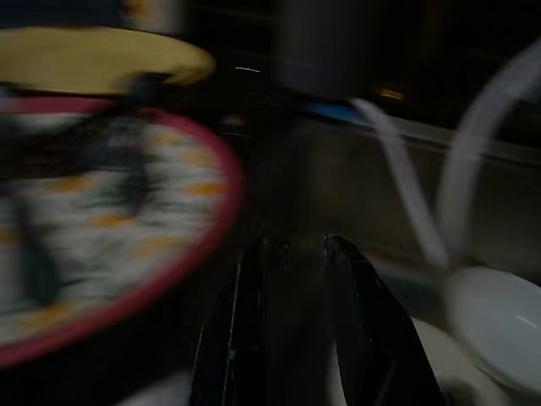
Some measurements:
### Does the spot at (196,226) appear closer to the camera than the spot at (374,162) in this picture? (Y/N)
Y

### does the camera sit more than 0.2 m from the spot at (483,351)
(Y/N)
Y

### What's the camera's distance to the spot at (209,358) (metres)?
0.065

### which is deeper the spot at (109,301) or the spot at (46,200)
spot at (46,200)

